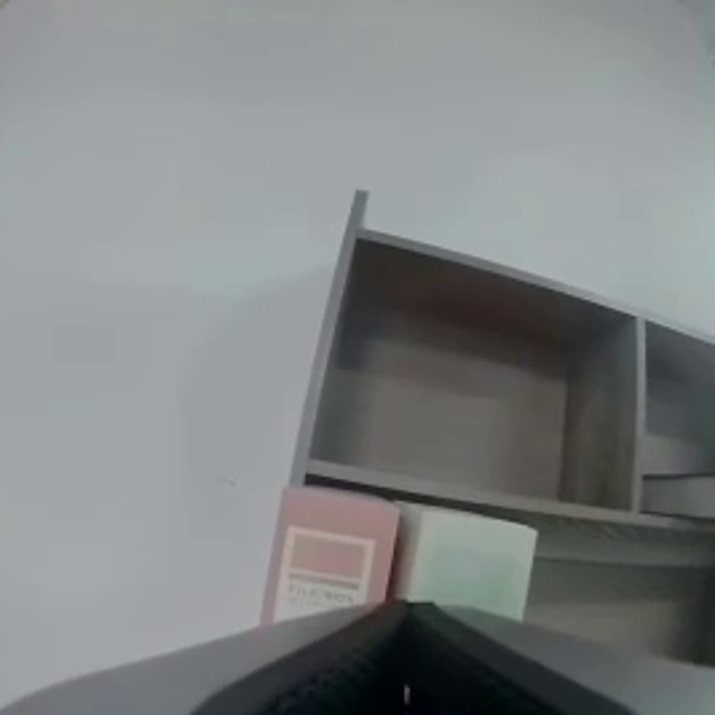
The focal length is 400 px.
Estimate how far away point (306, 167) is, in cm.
50.7
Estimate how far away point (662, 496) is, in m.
0.403
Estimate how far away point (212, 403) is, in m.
0.437
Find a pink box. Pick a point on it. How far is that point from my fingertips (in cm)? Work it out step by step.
Where the fingertips would meet: at (428, 598), depth ≈ 11.0 cm
Pink box: at (336, 539), depth ≈ 18.3 cm
Forward = object depth − fingertip depth = 18.3 − 11.0 = 7.3 cm
Right of the fingertips ≈ -3.8 cm
Down from the fingertips ≈ 0.6 cm
Total distance = √(forward² + right² + down²) = √(7.3² + (-3.8)² + 0.6²) = 8.3 cm
